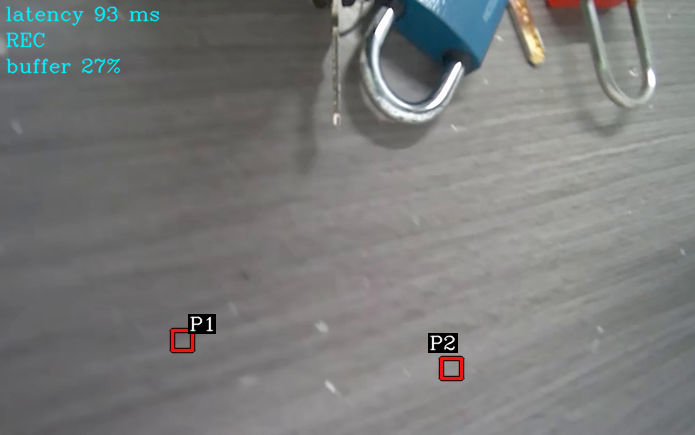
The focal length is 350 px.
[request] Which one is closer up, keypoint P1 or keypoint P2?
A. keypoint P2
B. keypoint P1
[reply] B.
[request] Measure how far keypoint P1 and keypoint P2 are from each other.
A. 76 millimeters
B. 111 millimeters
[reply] A.
